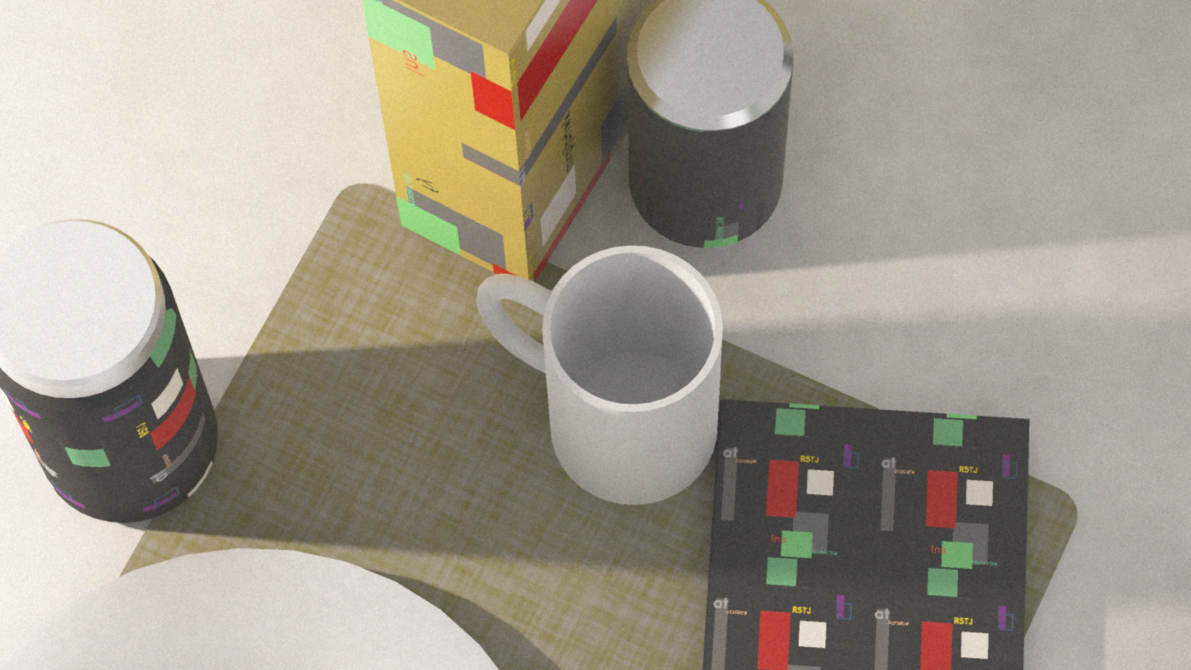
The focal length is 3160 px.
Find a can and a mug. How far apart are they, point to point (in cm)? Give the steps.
Can: pixel (708, 117), depth ≈ 123.9 cm
Mug: pixel (622, 355), depth ≈ 132.6 cm
Offset in the image plane ≈ 9.9 cm
Depth offset = 132.6 − 123.9 = 8.7 cm
Distance = √(offset in the image plane² + depth offset²) = √(9.9² + 8.7²) = 13.2 cm
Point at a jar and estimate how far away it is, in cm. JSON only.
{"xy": [102, 371], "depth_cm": 116.8}
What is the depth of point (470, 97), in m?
1.195
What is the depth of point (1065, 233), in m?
1.350
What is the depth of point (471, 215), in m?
1.301
